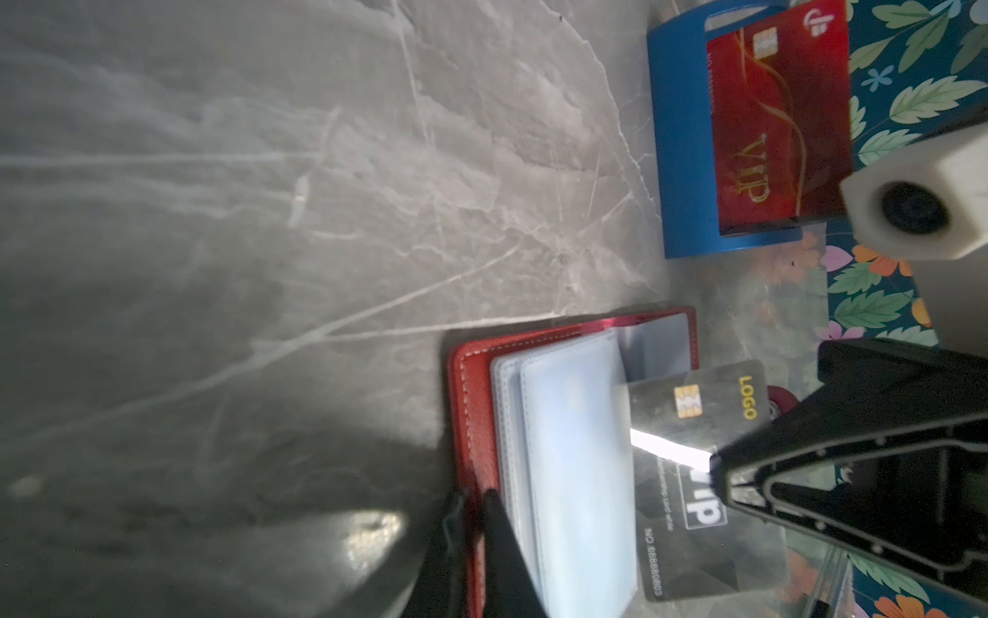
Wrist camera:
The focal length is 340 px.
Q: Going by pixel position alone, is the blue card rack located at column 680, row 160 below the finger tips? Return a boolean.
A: false
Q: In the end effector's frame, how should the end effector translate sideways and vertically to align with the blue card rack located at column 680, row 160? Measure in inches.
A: 3.8 to the right, then 2.9 up
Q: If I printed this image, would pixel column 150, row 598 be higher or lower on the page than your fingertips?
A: lower
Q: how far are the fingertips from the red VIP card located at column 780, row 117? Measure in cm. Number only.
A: 19.8
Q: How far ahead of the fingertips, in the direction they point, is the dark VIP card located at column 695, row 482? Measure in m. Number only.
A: 0.026
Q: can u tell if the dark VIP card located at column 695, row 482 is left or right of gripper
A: right
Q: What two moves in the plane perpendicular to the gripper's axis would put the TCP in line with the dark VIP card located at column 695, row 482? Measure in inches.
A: 3.2 to the right, then 1.0 down
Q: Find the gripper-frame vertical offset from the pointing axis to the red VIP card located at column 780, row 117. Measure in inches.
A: 3.6 up
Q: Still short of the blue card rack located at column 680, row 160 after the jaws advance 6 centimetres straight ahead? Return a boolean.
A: true
